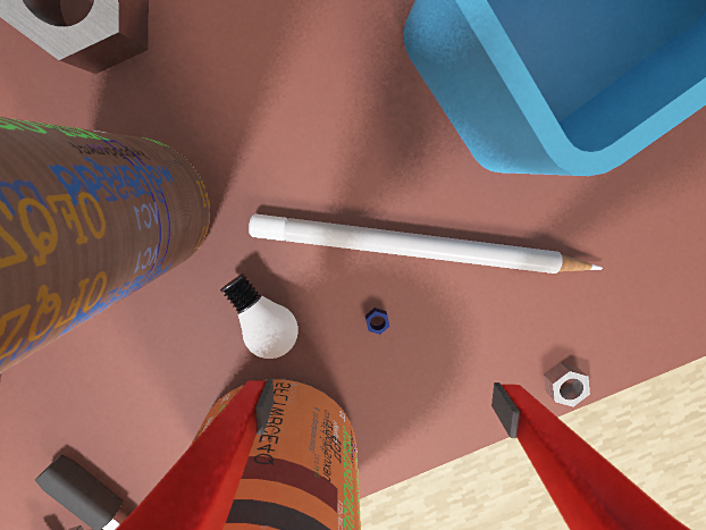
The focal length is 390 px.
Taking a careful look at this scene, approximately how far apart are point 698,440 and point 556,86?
1.389 meters

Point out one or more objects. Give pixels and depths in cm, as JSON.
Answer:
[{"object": "can", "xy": [78, 227], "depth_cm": 7.9}, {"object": "pen", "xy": [413, 244], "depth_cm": 15.9}, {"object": "nut", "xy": [381, 326], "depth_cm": 17.4}, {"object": "bulb", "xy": [261, 320], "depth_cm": 15.4}, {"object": "plug", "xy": [82, 494], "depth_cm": 18.0}]

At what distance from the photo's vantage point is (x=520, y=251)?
16.2cm

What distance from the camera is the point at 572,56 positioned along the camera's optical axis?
0.149m

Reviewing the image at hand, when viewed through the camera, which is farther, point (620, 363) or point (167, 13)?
point (620, 363)

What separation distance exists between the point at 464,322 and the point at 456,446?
65 millimetres

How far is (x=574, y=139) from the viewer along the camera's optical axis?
0.126 m

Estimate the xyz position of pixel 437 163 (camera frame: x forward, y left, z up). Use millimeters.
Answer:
(160, -34, 41)

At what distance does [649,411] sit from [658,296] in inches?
45.68

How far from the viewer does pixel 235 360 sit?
7.04 inches

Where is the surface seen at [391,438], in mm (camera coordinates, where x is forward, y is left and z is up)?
(191, -18, -85)

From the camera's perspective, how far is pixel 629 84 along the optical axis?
0.137m

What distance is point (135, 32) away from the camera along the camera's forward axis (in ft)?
0.450

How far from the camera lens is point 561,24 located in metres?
0.147

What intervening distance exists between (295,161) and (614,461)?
133.2 cm

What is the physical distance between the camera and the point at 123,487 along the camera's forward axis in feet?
0.635

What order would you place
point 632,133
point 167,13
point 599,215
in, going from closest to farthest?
1. point 632,133
2. point 167,13
3. point 599,215

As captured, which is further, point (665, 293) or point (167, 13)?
point (665, 293)
